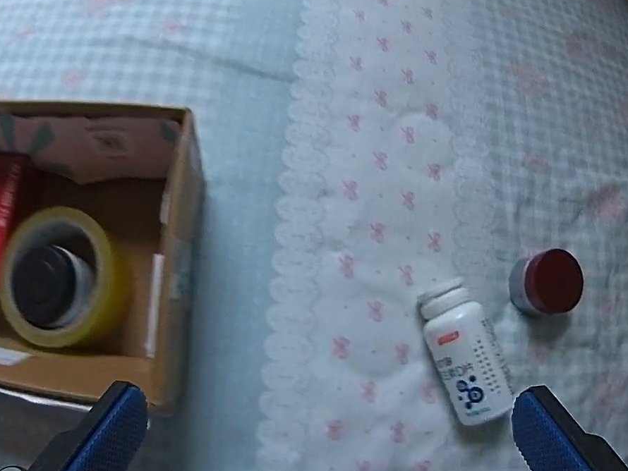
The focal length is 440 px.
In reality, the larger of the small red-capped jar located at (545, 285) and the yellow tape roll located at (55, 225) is the yellow tape roll.
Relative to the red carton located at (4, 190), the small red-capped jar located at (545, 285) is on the right in the image.
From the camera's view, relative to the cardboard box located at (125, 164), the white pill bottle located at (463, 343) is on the right.
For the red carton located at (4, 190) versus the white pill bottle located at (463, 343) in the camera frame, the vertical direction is up.
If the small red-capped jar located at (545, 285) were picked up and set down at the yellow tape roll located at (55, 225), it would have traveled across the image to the left.
